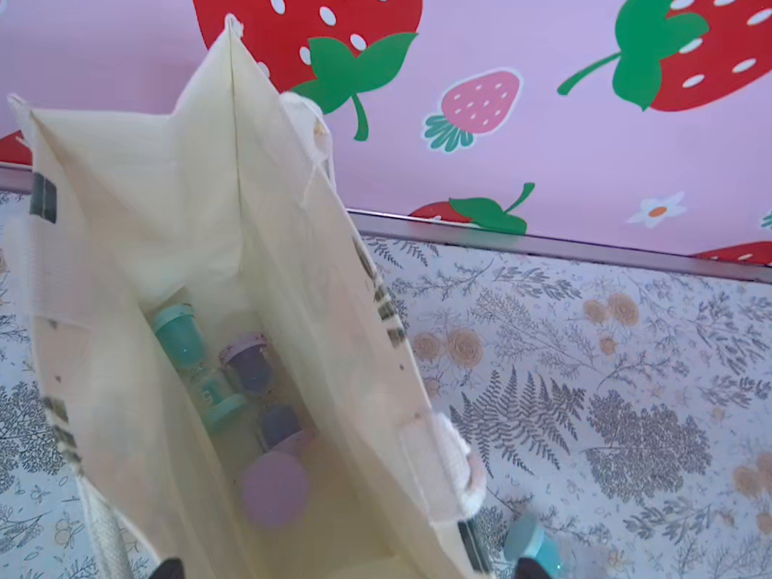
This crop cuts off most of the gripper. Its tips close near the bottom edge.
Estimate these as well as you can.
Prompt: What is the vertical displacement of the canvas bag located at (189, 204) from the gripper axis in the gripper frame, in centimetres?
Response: 0.1 centimetres up

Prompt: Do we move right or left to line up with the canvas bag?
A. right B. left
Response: B

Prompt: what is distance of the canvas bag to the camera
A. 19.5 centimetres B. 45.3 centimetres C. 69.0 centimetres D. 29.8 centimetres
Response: D

